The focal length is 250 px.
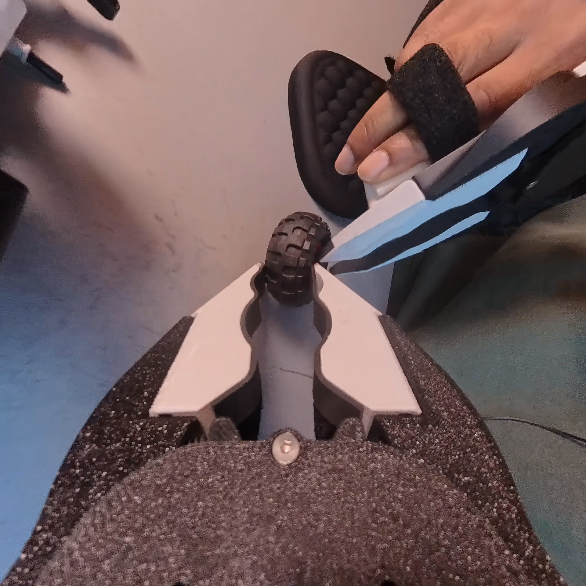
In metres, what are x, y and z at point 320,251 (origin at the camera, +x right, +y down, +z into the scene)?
(0.016, -0.025, 0.148)

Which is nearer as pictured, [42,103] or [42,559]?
[42,559]

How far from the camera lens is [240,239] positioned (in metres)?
0.157

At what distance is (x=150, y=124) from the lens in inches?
5.12

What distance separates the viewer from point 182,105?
0.140 metres

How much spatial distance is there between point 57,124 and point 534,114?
0.192 meters

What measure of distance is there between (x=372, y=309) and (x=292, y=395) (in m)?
0.105

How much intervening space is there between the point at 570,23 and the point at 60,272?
229 millimetres

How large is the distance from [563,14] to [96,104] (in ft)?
0.657

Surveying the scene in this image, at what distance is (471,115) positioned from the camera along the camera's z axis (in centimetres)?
10.0

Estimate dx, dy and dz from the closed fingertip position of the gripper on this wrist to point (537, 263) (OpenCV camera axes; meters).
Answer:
(0.189, -0.009, 0.037)

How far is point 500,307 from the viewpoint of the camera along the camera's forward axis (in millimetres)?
187

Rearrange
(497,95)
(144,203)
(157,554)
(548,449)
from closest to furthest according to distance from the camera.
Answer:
1. (157,554)
2. (497,95)
3. (144,203)
4. (548,449)

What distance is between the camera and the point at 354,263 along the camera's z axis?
16.6cm

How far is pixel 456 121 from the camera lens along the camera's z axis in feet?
0.335

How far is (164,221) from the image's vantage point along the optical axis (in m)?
0.132

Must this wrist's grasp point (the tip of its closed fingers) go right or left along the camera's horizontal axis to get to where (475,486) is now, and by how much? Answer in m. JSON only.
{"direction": "right", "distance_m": 0.037}

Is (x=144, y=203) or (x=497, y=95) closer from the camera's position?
(x=497, y=95)

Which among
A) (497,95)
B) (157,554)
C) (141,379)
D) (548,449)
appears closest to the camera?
(157,554)

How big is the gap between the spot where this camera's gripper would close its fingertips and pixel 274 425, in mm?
105

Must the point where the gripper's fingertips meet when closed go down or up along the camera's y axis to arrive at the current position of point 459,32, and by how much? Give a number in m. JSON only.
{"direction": "up", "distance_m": 0.097}

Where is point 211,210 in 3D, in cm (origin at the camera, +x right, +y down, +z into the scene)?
(-4.9, -4.9, 14.7)

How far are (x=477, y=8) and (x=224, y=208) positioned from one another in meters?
0.145

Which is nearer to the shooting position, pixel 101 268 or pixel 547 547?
pixel 101 268

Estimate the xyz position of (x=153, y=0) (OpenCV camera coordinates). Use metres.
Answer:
(-0.076, -0.158, 0.133)

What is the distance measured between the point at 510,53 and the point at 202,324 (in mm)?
168

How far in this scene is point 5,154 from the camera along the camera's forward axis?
0.325 ft
